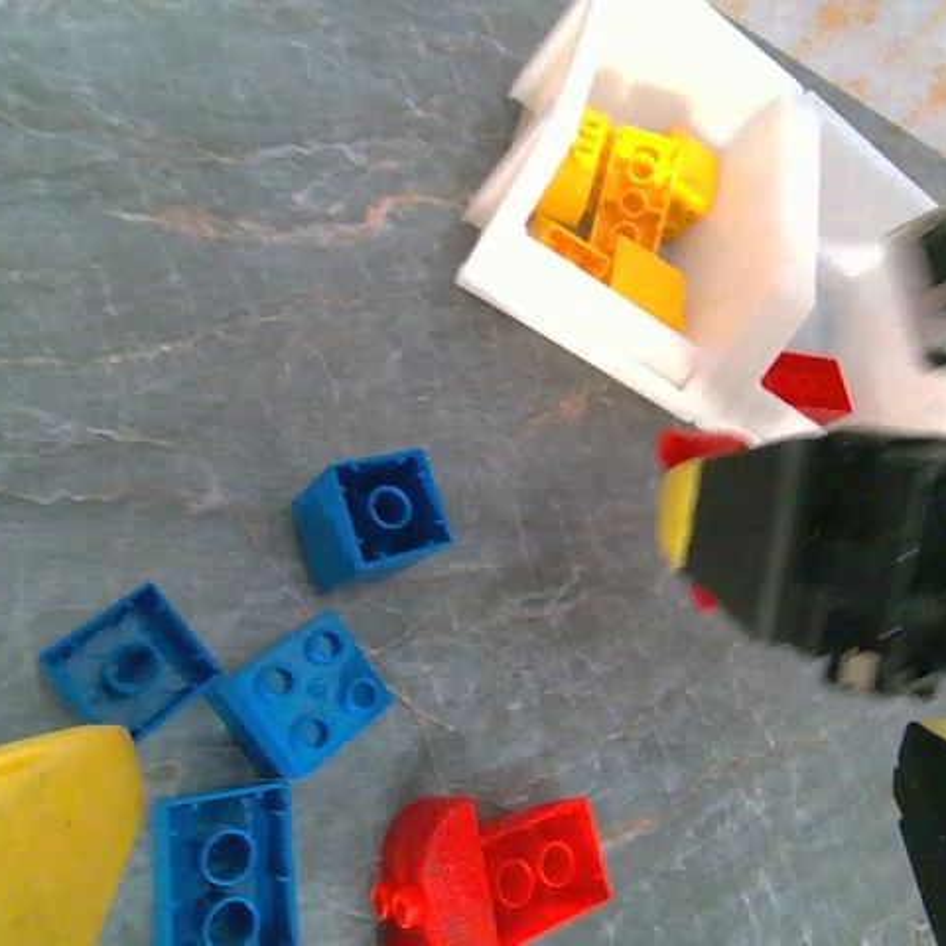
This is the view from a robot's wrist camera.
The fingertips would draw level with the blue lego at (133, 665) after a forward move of 9 cm.
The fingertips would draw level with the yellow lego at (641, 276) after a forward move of 27 cm.
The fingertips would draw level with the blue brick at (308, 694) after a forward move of 9 cm.
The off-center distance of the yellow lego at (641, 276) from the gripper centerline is 5 cm right.
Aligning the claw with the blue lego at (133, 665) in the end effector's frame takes 10 cm left and 6 cm down.
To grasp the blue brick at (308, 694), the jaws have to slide left.
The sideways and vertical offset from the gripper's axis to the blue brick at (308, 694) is 5 cm left and 7 cm down.
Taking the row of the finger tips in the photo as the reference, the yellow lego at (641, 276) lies above it.
